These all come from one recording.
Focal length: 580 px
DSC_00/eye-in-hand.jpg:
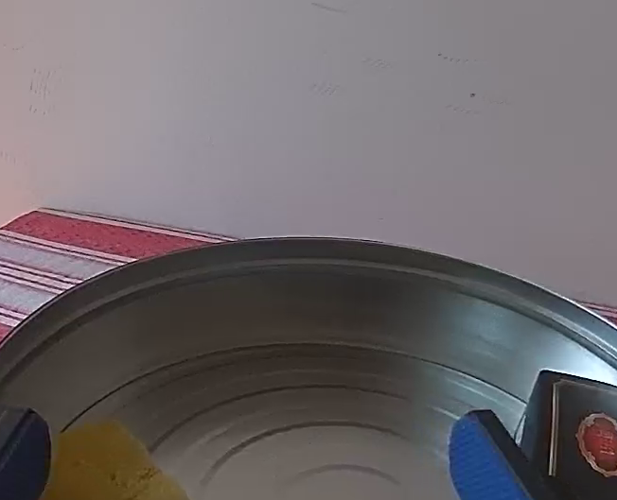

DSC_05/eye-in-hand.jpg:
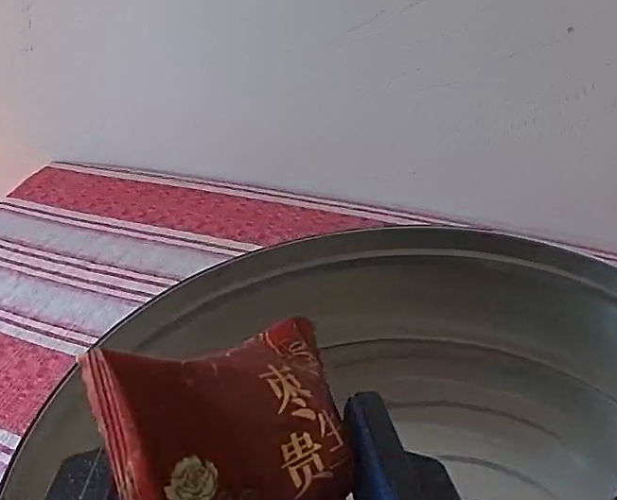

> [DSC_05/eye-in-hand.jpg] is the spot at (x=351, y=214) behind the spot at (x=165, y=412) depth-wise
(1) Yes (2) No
(1)
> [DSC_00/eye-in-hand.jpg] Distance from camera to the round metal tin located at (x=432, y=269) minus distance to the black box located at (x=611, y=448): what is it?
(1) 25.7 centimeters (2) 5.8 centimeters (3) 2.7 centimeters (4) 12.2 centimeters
(4)
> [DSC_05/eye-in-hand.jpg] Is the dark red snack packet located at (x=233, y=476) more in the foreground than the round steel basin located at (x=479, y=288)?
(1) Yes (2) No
(1)
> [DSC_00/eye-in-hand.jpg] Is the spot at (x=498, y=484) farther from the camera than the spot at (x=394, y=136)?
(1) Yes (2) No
(2)
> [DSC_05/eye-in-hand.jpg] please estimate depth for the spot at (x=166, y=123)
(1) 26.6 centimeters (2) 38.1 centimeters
(2)
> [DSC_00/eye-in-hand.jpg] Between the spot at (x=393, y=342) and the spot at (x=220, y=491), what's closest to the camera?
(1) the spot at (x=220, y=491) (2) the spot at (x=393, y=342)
(1)
